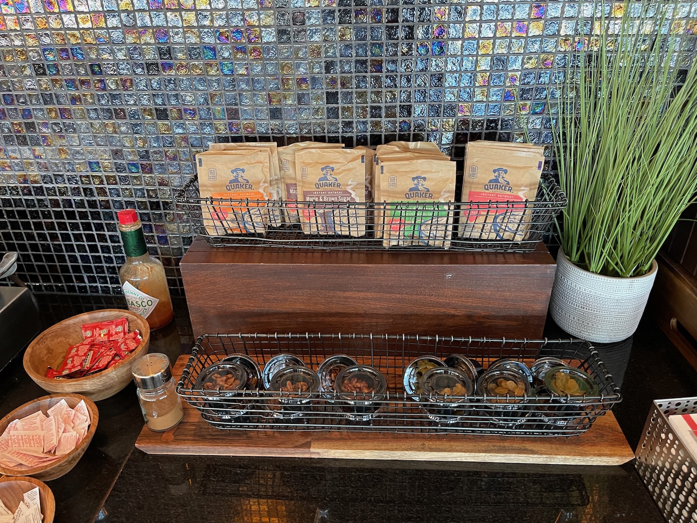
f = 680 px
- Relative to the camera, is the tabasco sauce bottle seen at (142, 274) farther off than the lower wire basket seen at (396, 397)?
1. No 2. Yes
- 2.
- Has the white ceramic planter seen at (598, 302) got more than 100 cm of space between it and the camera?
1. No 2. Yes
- 1.
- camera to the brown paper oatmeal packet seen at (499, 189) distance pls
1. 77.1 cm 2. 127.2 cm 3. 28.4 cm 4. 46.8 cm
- 1.
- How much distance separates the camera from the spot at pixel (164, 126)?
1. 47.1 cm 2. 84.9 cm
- 2.
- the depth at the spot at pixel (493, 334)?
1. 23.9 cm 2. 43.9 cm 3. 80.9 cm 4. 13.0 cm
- 3.
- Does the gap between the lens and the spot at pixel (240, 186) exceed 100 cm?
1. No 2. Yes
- 1.
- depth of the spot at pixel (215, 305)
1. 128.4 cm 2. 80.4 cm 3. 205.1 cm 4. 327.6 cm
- 2.
